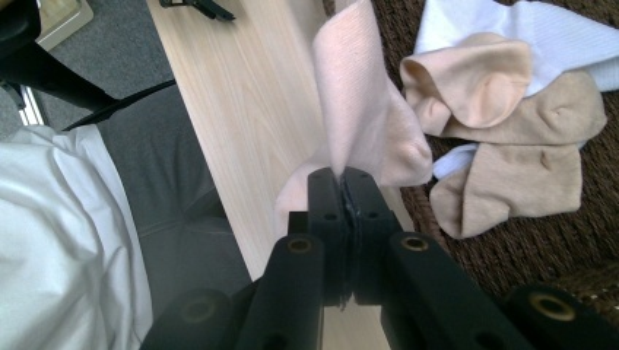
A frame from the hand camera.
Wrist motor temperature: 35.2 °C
- Tell me the distance from the viewpoint to the surface at (31,273).
- around 359 millimetres
- What depth would a depth sensor at the camera report for the beige sock at (511,181)?
- around 262 millimetres
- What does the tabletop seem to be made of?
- It seems to be made of light wood.
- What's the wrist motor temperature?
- The wrist motor temperature is 35.2 °C.
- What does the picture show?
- A black gripper holds a pale pink sock over a light wooden surface, beside a brown woven basket of socks, with a person in a white top and grey bottoms sitting nearby.
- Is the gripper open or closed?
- The gripper is closed, pinching a sock.
